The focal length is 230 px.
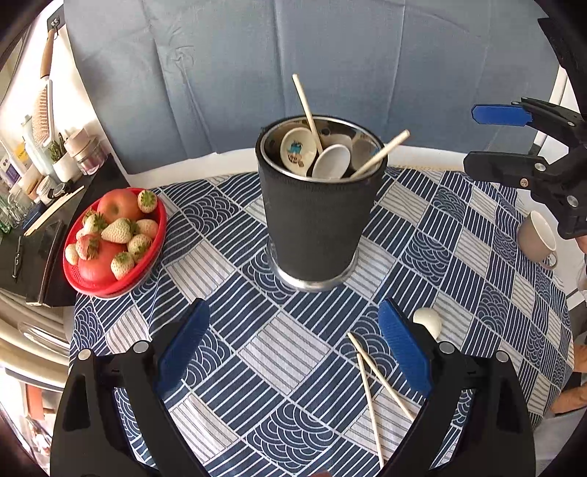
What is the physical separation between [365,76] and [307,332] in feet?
1.310

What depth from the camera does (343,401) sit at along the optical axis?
0.624ft

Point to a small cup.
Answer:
(538,235)

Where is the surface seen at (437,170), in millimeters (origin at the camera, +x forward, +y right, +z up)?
(394, 307, 145)

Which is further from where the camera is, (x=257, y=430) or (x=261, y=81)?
(x=261, y=81)

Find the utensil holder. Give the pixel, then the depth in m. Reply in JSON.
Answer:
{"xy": [316, 206], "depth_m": 0.154}

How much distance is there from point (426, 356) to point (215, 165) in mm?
458

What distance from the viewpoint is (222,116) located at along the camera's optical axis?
35.0 centimetres

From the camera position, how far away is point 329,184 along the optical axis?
13.9 cm

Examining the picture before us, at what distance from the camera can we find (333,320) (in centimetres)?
24.3

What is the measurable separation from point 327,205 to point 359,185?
0.026m

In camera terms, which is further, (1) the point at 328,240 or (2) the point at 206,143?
(2) the point at 206,143

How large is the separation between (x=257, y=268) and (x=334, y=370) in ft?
0.506

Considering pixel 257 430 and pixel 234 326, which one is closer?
pixel 257 430

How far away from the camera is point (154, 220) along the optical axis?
26.9cm

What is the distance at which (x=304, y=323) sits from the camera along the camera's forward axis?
0.243 meters

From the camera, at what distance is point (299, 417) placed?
0.182 m

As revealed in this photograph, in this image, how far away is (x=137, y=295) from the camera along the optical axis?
0.256m

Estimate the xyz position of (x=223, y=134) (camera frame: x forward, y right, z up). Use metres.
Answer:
(0.383, -0.131, 0.198)

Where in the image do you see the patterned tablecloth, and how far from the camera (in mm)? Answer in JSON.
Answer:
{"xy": [279, 345], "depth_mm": 228}
